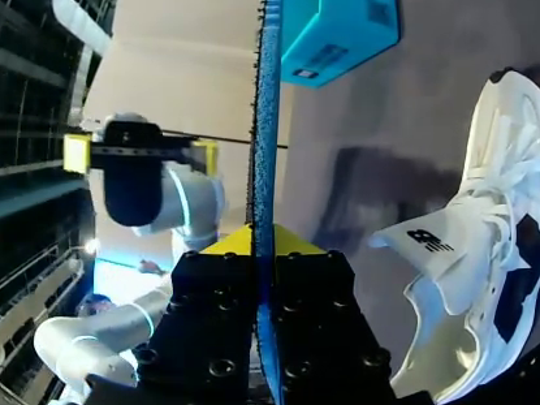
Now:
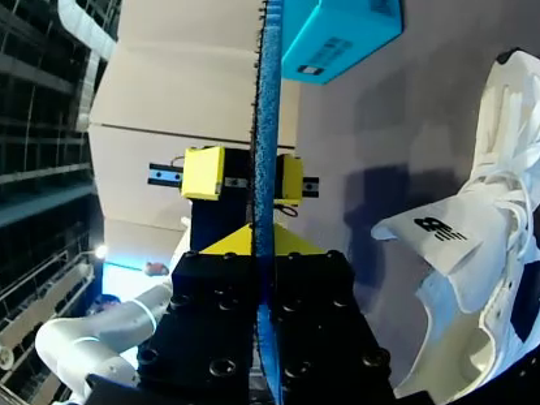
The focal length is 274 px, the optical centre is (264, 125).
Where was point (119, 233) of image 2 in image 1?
[110, 229]
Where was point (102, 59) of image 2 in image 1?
[95, 53]
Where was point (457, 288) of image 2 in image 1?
[444, 293]
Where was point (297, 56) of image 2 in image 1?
[294, 60]
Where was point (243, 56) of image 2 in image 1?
[242, 55]
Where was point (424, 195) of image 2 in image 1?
[415, 201]
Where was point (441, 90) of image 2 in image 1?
[435, 101]
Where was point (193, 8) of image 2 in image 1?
[188, 5]
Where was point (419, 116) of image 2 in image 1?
[412, 125]
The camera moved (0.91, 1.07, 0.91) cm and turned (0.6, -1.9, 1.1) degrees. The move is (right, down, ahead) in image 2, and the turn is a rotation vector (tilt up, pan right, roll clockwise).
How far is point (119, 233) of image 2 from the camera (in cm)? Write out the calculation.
Match in image 1: (110, 229)
Lens distortion: too large to triangulate
Estimated depth ~ 175.9 cm
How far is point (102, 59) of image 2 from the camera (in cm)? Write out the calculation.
Match in image 1: (95, 53)
Lens distortion: too large to triangulate
Estimated depth ~ 544.2 cm
